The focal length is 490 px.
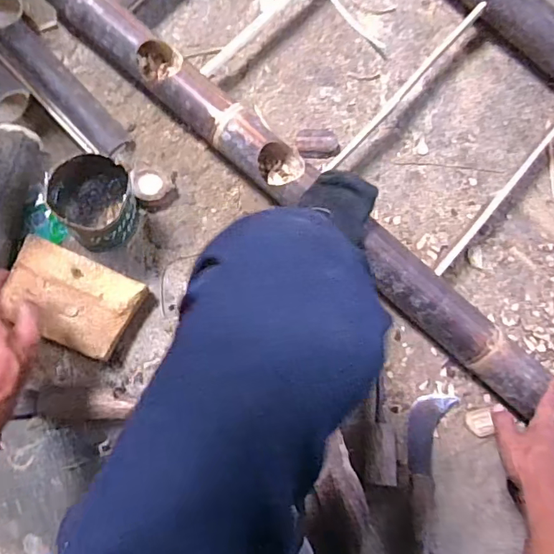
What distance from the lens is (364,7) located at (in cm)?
80.3

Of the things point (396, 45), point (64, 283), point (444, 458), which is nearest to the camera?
point (64, 283)

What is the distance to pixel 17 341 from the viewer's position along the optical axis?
1.668 ft

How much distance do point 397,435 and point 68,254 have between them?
0.513m

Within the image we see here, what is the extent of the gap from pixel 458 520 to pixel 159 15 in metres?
0.867

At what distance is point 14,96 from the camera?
675 millimetres

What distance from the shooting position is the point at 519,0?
745mm

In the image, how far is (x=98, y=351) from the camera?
2.111ft

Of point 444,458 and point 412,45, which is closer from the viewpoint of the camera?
point 444,458

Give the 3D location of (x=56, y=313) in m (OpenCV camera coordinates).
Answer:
(-0.289, 0.046, 0.638)

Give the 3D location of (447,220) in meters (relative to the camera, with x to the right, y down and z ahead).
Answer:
(0.260, -0.088, 0.764)

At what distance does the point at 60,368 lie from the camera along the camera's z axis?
26.28 inches

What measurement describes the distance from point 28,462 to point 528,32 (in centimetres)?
95.6

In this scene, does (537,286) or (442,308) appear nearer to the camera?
(442,308)

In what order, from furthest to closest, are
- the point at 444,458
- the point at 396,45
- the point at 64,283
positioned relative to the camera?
the point at 396,45 → the point at 444,458 → the point at 64,283

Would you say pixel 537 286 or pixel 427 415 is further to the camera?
pixel 537 286

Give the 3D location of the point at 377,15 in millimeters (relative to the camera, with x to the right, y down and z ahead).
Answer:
(166, -432, 804)

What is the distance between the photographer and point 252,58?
77.5 centimetres

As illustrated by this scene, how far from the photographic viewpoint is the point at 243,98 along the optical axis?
753 mm

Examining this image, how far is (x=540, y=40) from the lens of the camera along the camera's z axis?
2.534 ft

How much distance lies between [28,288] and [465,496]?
0.661m

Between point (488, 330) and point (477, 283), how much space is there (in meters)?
0.108

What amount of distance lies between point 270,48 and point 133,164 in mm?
290
